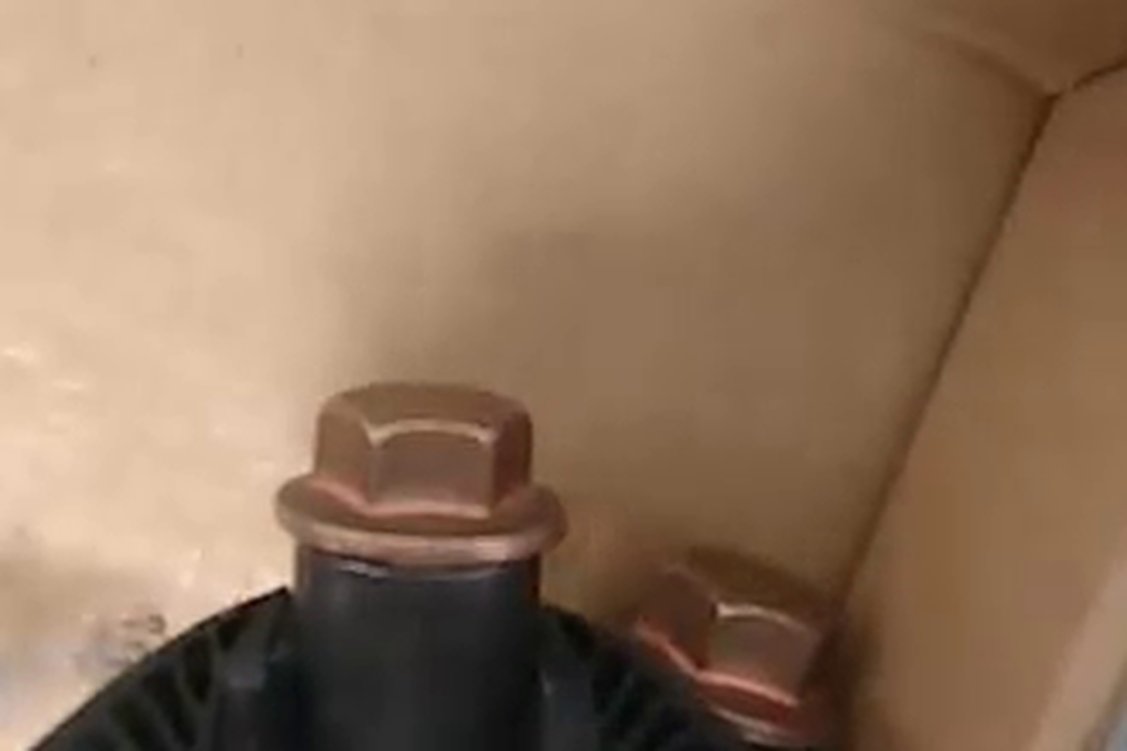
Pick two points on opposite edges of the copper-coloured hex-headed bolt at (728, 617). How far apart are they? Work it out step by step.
Real size ≈ 1.9 cm
Opposite edges: (668, 563), (836, 714)
Size in pixels = √((836 − 668)² + (714 − 563)²) = 226 px
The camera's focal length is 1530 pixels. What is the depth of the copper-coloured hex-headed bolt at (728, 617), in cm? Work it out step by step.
Depth = focal length × real size / size in pixels = 1530 × 1.9 / 226 = 12.9 cm
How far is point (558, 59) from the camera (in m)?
0.14
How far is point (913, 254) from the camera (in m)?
0.14
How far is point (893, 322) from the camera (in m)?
0.14
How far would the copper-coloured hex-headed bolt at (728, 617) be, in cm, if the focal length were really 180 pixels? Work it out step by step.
Depth = focal length × real size / size in pixels = 180 × 1.9 / 226 = 1.5 cm
